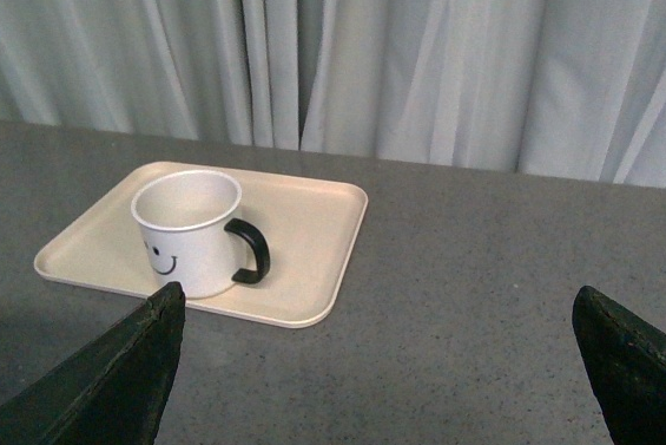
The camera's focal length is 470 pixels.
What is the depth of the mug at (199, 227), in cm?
44.4
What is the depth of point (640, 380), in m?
0.08
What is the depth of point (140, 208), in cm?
40.9
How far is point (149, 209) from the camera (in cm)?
42.1
